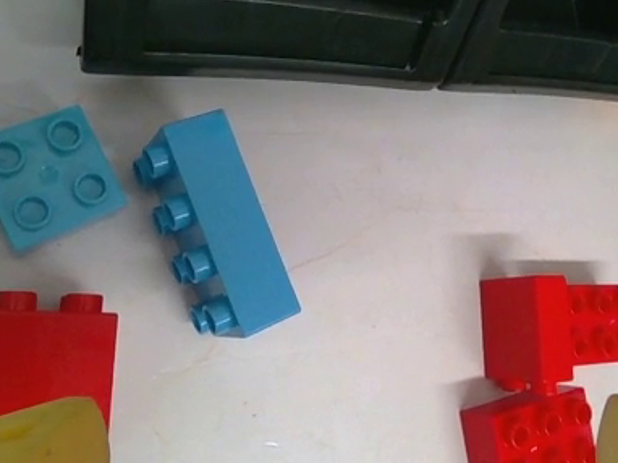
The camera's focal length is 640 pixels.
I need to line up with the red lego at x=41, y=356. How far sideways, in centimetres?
Left: 7.4 cm.

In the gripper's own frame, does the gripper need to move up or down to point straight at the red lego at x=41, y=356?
Down.

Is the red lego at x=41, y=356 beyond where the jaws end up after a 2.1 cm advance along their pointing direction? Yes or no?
Yes.

